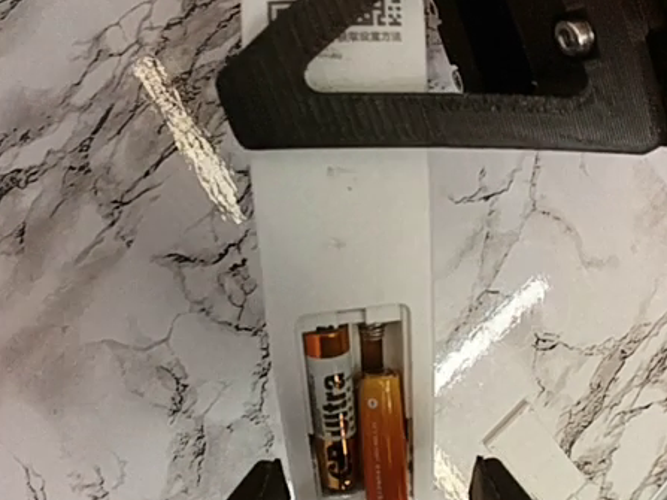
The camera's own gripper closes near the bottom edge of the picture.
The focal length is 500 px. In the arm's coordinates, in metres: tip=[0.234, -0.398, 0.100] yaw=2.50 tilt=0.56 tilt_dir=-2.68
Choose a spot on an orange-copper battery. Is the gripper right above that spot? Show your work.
Orange-copper battery: pixel (329, 360)
Where the gripper would land: (364, 463)
Error right in the image ≈ -0.007 m
Error up in the image ≈ 0.025 m
Image right, in the arm's axes = (cos(yaw), sin(yaw)) = (cos(2.50), sin(2.50)) = (-0.801, 0.598)
Image up, in the arm's axes = (-sin(yaw), cos(yaw)) = (-0.598, -0.801)
Move = error right × image right + error up × image up = -0.007 × (-0.801, 0.598) + 0.025 × (-0.598, -0.801) = (-0.009, -0.024) m
Target = tip + move = (0.234, -0.398) + (-0.009, -0.024) = (0.225, -0.422) m
Distance to move = √((-0.009)² + (-0.024)²) = 0.026 m
Lined up (within 0.02 m)? 0.026 ≥ 0.02, so no
